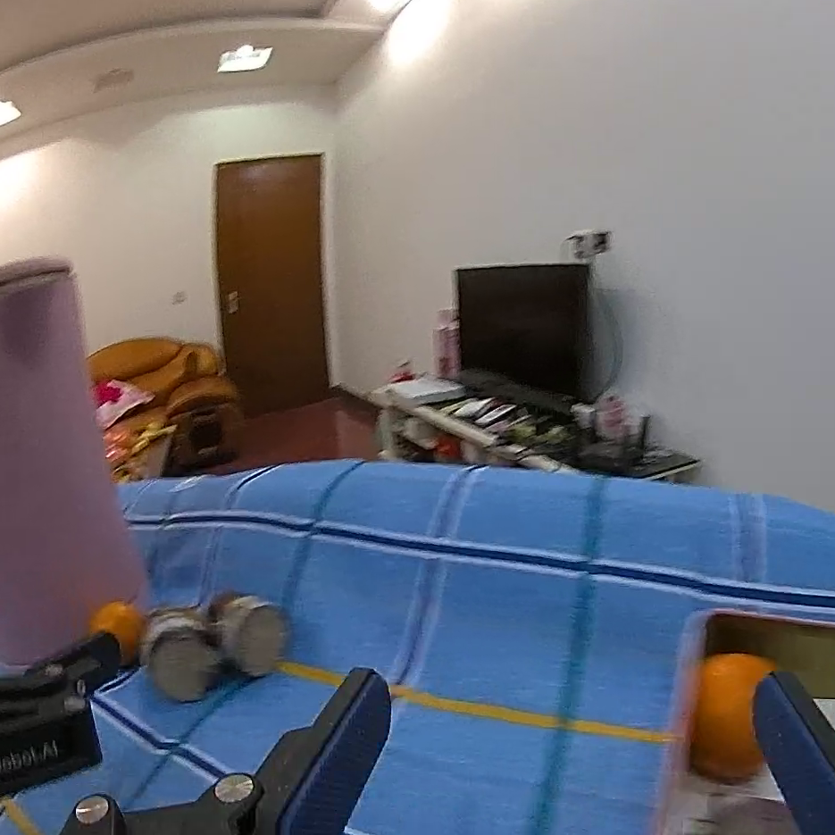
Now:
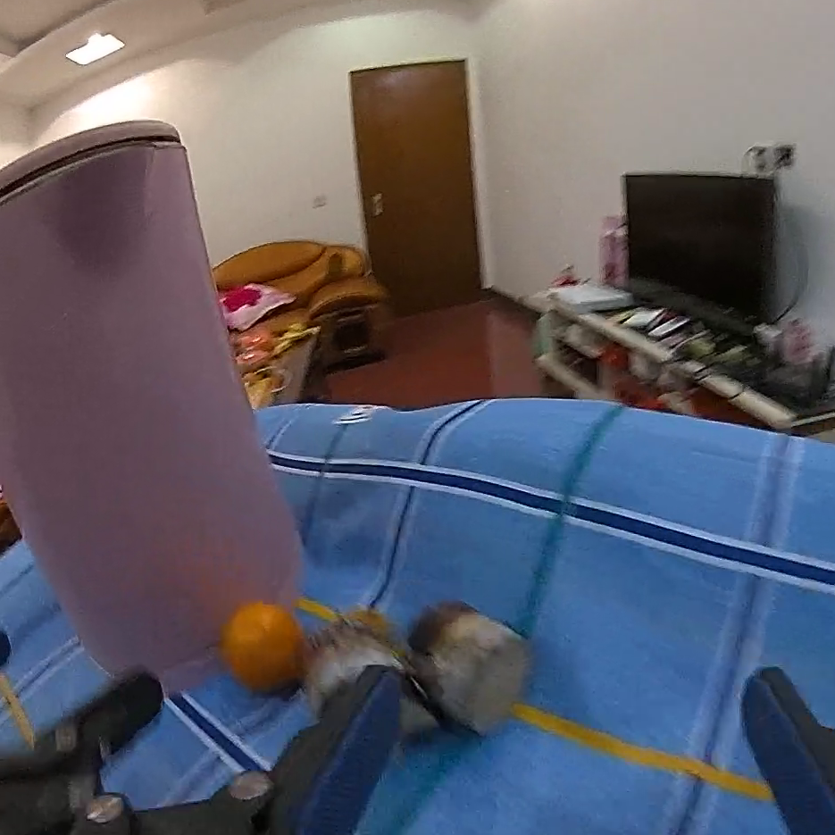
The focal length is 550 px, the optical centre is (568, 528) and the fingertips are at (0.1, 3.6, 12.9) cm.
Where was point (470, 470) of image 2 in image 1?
[256, 510]
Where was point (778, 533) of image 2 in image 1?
[450, 529]
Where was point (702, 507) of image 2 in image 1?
[400, 518]
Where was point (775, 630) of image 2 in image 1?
[449, 594]
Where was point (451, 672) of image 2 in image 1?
[228, 627]
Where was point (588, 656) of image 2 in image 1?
[325, 625]
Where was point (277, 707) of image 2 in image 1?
[128, 675]
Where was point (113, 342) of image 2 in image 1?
[31, 416]
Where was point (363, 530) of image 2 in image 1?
[187, 562]
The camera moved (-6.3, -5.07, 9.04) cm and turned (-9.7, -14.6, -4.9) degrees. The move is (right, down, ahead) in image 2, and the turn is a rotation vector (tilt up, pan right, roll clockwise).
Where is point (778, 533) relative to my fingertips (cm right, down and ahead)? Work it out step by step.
Same point in image 1: (450, 529)
Lens distortion: too large to triangulate
Estimated depth ~ 19.0 cm
Right of the camera ~ 7.6 cm
Down from the camera ~ 0.2 cm
From the fingertips = (right, down, depth) - fingertips = (7.6, 0.2, 19.0) - (0.1, 3.6, 12.9) = (7.5, -3.4, 6.1) cm
Would the fingertips close on that exact spot? no
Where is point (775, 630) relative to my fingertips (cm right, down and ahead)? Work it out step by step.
Same point in image 1: (449, 594)
Lens distortion: too large to triangulate
Estimated depth ~ 18.0 cm
Right of the camera ~ 7.2 cm
Down from the camera ~ 3.5 cm
From the fingertips = (right, down, depth) - fingertips = (7.2, 3.5, 18.0) - (0.1, 3.6, 12.9) = (7.1, -0.1, 5.1) cm
Would the fingertips close on that exact spot? no
